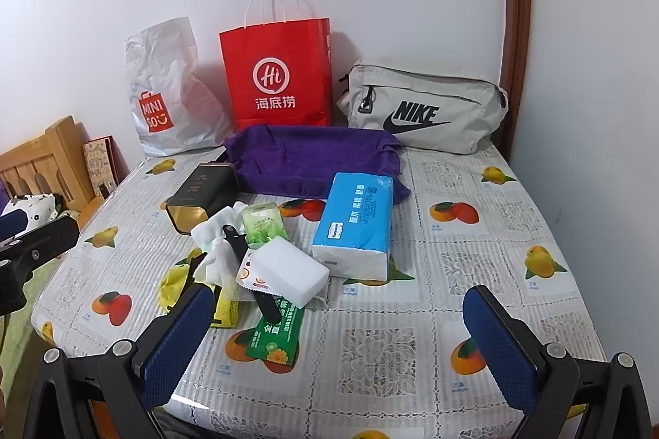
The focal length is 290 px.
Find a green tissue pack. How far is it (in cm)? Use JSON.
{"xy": [262, 222], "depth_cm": 39.7}
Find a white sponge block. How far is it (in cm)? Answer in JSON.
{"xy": [288, 270], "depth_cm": 31.1}
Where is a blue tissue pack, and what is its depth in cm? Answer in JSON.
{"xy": [355, 221], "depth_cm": 35.5}
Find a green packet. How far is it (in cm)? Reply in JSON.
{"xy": [274, 338], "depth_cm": 28.9}
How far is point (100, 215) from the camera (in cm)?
47.0
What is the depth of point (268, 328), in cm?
29.9
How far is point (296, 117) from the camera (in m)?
0.644
